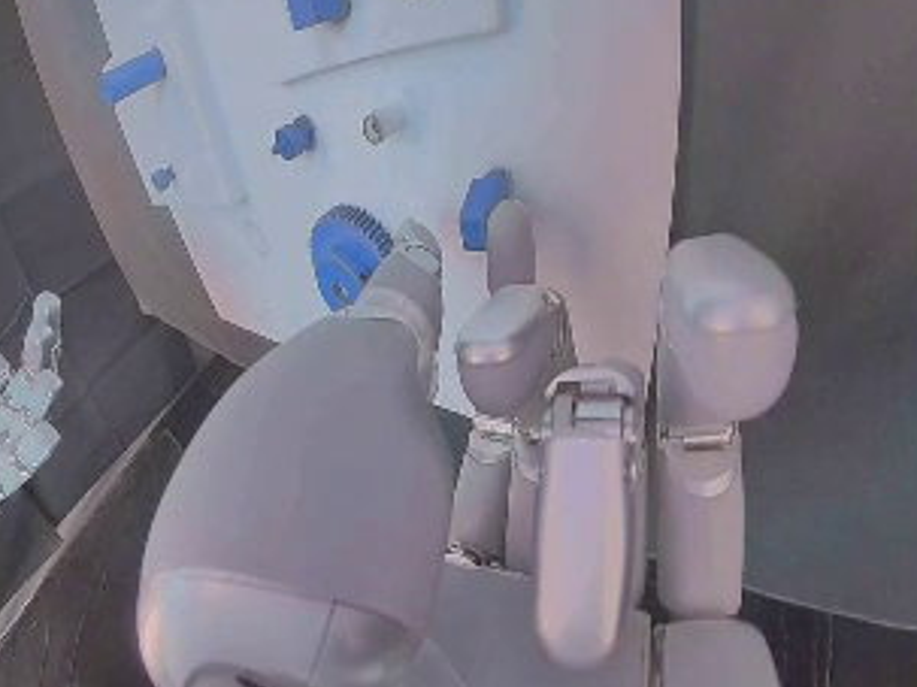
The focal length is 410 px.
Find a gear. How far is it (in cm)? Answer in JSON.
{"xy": [343, 249], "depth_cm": 20.2}
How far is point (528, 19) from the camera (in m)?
0.111
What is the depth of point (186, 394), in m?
1.092
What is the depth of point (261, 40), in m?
0.163
